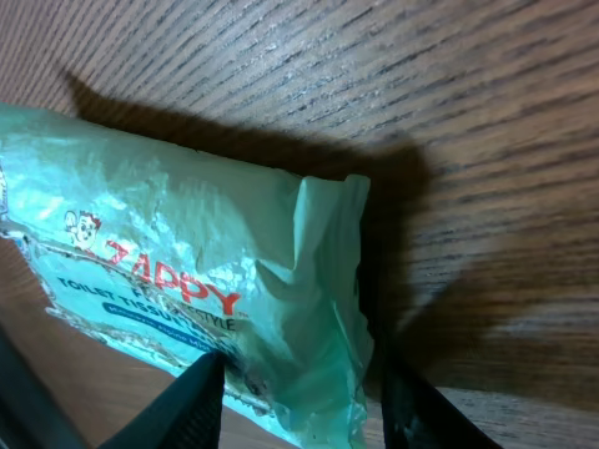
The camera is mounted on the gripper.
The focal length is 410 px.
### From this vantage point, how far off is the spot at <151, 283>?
It's roughly 8.2 cm from the lens.

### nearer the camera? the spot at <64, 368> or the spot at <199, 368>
Looks like the spot at <199, 368>.

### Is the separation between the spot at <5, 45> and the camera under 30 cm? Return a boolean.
true

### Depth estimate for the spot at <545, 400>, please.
That's 7.8 cm.

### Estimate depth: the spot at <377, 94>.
It's about 6.9 cm away.

